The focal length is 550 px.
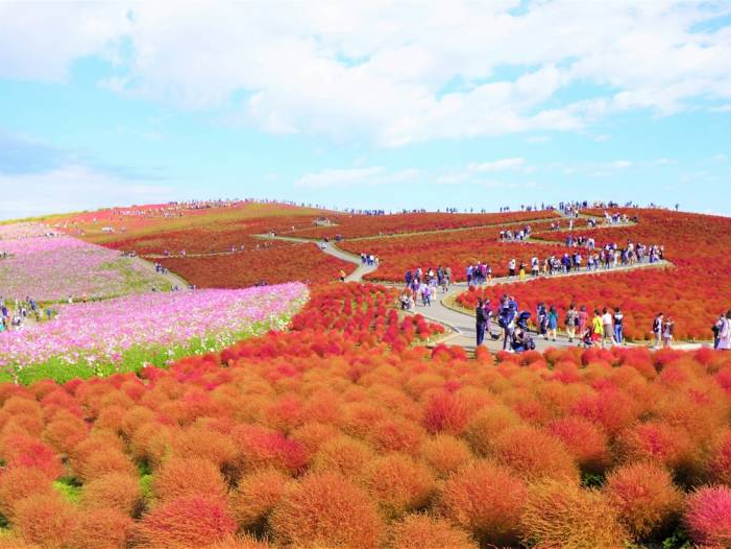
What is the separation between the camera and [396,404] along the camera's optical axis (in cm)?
922

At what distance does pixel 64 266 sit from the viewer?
62455mm

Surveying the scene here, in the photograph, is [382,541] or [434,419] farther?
[434,419]

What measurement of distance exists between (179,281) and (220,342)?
129ft

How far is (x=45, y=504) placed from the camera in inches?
290

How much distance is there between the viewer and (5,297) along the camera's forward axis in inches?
2026

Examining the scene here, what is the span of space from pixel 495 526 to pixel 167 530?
3501mm

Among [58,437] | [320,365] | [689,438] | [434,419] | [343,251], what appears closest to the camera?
[689,438]

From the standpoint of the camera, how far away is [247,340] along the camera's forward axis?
20.5 m

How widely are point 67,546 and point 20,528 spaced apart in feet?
2.78

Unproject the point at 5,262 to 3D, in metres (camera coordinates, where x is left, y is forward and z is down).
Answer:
(43.25, 65.82, -1.43)

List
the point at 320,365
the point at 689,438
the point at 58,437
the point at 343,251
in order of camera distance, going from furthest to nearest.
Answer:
1. the point at 343,251
2. the point at 320,365
3. the point at 58,437
4. the point at 689,438

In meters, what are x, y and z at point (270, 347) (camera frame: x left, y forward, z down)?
(3.18, 18.43, 2.43)

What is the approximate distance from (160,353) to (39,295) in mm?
39392

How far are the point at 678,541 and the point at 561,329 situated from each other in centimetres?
1886

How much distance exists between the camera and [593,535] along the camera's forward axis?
5.24 meters

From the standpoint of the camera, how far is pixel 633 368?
11.1 m

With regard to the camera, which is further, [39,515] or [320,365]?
[320,365]

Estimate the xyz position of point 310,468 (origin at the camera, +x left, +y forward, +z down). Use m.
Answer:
(0.72, 7.11, 2.50)

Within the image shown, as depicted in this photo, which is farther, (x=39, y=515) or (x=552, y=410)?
(x=552, y=410)

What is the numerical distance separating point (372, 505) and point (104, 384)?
10.3m

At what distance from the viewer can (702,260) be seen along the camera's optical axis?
4439cm

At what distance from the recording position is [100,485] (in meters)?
7.67
